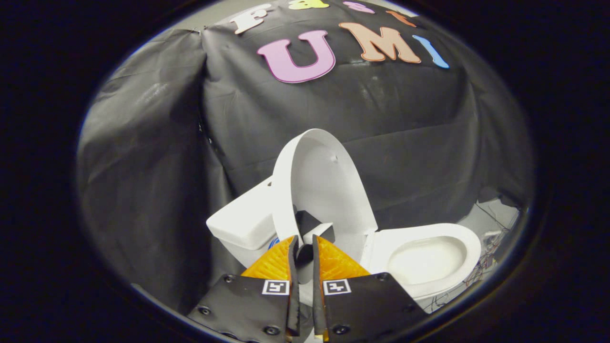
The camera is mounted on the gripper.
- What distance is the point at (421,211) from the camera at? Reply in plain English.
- The camera is 65.2 cm from the point at (421,211).
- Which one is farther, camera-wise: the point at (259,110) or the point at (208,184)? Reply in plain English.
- That would be the point at (259,110).
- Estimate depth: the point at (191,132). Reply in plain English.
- The point at (191,132) sits about 42.5 cm away.
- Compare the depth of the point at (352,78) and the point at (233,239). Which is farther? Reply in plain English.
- the point at (352,78)
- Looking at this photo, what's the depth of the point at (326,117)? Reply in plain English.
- Estimated at 54.1 cm.
